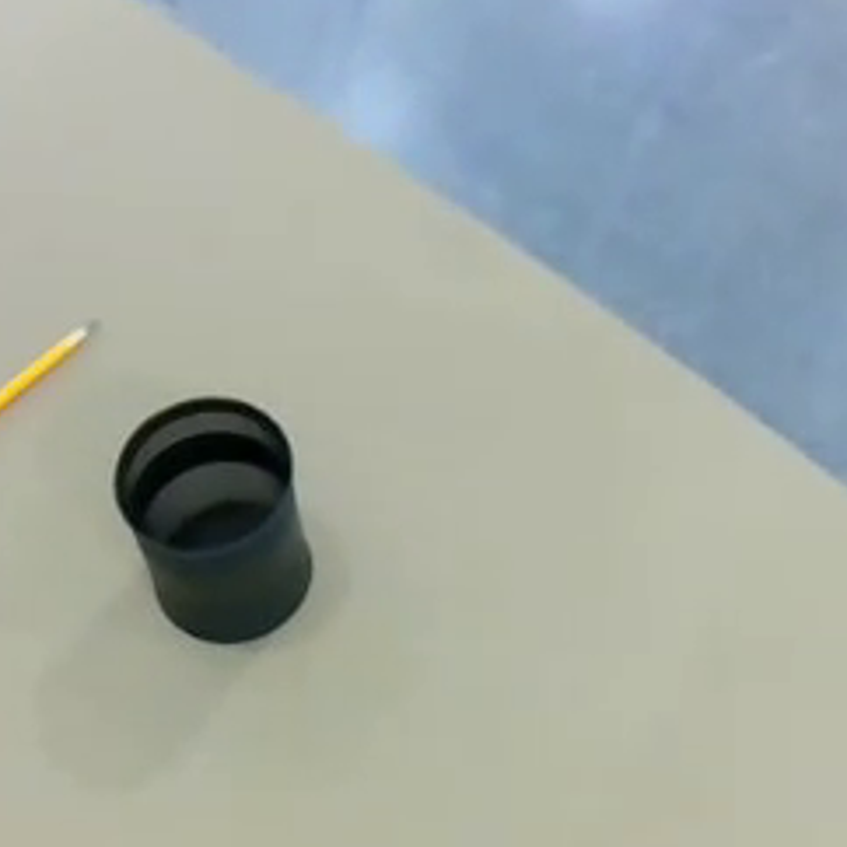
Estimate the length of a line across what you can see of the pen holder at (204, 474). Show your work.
Actual span ≈ 11.9 cm
Edge pixels: (174, 406), (269, 628)
Span in pixels = √((269 - 174)² + (628 - 406)²) = 241 px
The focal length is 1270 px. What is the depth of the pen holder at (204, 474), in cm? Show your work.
Distance = focal length × actual span / span in pixels = 1270 × 11.9 / 241 = 62.7 cm
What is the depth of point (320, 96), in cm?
217.0
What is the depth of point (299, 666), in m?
0.628
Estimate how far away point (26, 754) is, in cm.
62.2
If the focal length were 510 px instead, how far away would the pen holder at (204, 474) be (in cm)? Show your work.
Distance = focal length × actual span / span in pixels = 510 × 11.9 / 241 = 25.2 cm
